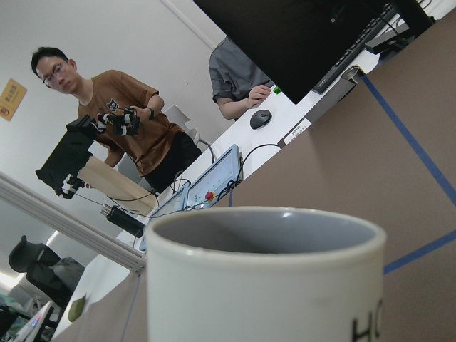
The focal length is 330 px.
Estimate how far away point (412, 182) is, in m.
0.427
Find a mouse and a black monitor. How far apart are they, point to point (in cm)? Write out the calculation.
Mouse: pixel (261, 117), depth ~ 121.3 cm
Black monitor: pixel (295, 38), depth ~ 70.4 cm
Difference in the image plane ~ 8.9 cm
Depth difference = 121.3 - 70.4 = 50.9 cm
Straight-line distance = sqrt(difference in the image plane**2 + depth difference**2) = sqrt(8.9**2 + 50.9**2) = 51.7 cm
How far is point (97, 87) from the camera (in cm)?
192.5
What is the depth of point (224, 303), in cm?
9.1
